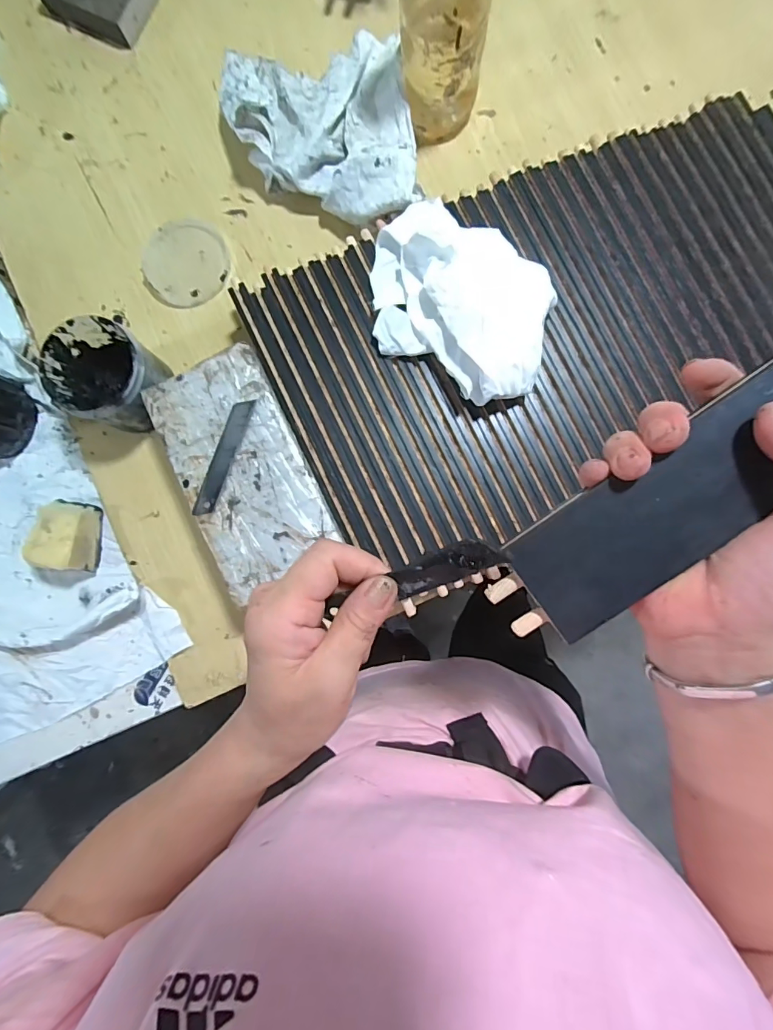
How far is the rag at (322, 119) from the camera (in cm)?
41.8
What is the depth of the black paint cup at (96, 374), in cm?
40.6
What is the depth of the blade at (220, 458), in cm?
36.8
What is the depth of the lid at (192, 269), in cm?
44.3
